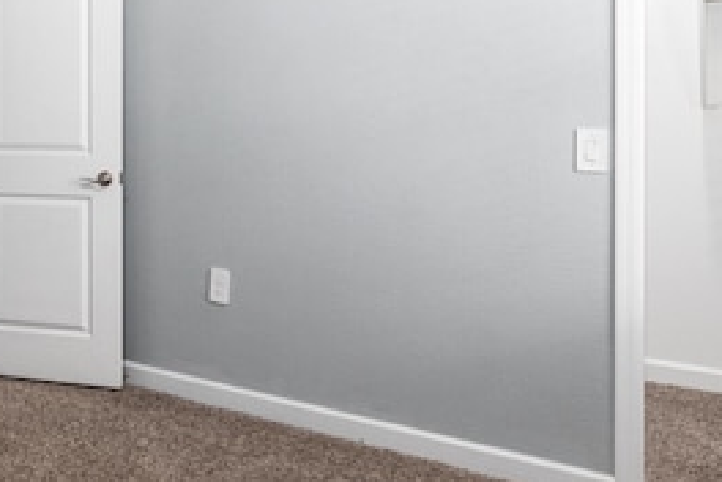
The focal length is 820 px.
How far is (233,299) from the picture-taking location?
11.2 feet

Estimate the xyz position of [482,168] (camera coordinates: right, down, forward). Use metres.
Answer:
(0.39, -0.26, 2.93)

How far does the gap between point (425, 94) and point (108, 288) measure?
62.8 inches

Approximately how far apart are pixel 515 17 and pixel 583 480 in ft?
4.83

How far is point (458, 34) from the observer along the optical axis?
2.88 metres

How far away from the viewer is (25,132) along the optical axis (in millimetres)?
3434

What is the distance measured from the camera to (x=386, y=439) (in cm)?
319

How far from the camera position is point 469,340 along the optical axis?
3.04m

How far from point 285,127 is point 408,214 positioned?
1.91 feet

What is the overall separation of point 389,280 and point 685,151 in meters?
1.63

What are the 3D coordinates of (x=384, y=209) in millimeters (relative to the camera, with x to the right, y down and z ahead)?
(68, -123, 3089)

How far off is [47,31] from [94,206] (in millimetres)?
804

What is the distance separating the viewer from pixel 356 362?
3219mm

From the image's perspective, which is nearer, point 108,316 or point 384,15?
point 384,15

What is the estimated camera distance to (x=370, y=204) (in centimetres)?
311

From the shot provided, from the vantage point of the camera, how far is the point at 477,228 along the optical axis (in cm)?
296

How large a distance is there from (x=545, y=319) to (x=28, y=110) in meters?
2.23

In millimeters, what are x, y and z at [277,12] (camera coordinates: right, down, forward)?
(-322, -892, 3150)

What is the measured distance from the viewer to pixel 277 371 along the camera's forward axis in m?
3.37

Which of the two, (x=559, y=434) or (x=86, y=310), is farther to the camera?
(x=86, y=310)
